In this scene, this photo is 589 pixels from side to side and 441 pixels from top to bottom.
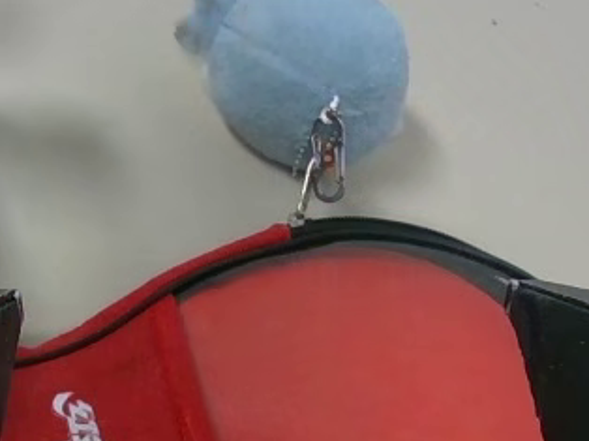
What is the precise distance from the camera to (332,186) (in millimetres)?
277

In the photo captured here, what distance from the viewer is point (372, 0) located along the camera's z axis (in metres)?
0.258

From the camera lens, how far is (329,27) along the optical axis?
24.7cm

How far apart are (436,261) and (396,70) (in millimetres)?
72

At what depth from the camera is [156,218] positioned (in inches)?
10.35

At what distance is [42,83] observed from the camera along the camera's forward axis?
0.280m

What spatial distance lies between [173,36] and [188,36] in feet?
0.151

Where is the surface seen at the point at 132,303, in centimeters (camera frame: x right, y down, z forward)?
(-5.2, 2.6, 23.0)

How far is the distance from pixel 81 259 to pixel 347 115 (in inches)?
4.00

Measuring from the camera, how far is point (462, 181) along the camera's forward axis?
0.326 metres

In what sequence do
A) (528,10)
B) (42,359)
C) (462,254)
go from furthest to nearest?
(528,10)
(462,254)
(42,359)

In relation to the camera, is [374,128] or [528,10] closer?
[374,128]

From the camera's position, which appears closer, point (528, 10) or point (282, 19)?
point (282, 19)

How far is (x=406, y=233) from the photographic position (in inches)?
11.08

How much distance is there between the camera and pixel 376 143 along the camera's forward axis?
268mm

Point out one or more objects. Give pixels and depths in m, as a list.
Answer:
- small pale blue-grey plush ball (310, 68): 0.248 m
- little metal clip (319, 171): 0.264 m

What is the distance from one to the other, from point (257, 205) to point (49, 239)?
0.080 meters

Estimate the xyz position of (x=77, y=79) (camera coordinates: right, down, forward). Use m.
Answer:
(-0.086, -0.056, 0.287)
